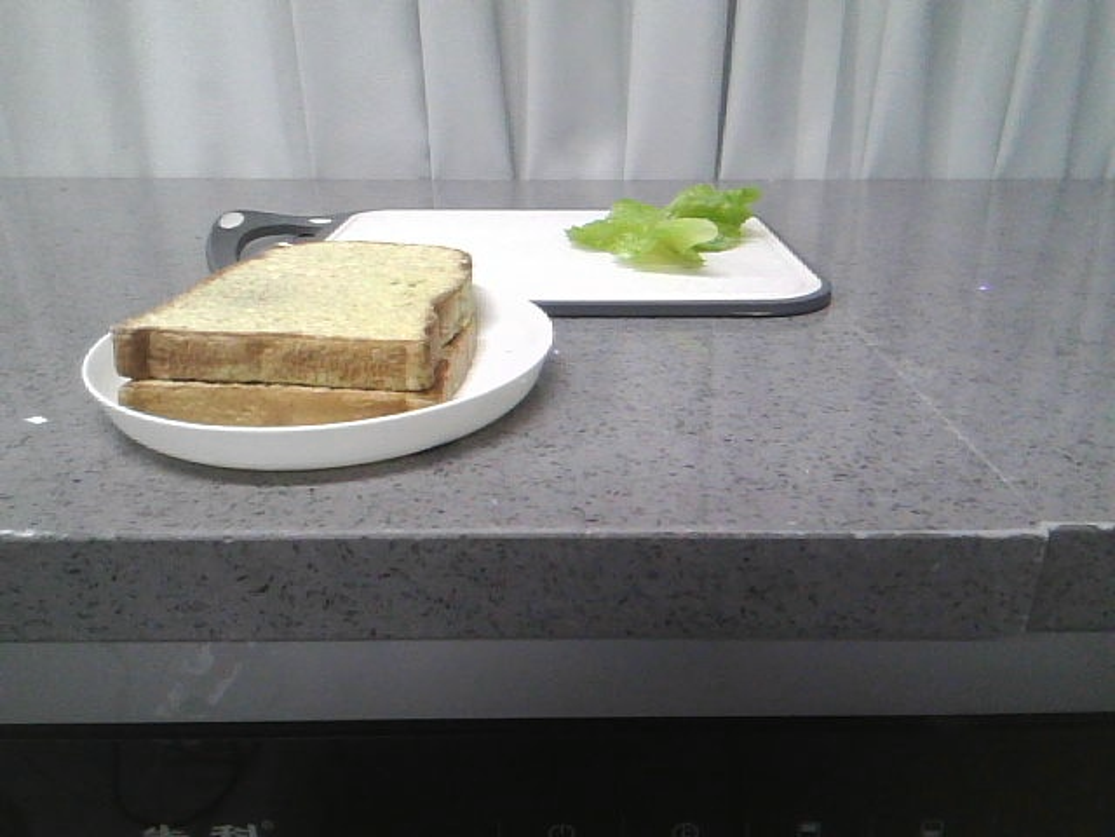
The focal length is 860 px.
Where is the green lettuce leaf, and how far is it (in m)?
(702, 218), 0.551 m
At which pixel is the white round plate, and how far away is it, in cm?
(513, 342), 39.8 cm
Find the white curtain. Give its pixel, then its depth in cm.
(93, 91), 81.8 cm
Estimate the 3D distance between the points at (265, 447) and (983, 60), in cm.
84.7
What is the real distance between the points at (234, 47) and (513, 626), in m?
0.754
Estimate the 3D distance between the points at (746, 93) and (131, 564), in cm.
72.2
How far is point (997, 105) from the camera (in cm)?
83.9
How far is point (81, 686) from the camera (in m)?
0.302
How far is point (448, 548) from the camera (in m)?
0.260
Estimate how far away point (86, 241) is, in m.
0.873
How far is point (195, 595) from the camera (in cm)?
26.6
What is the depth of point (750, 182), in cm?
84.4
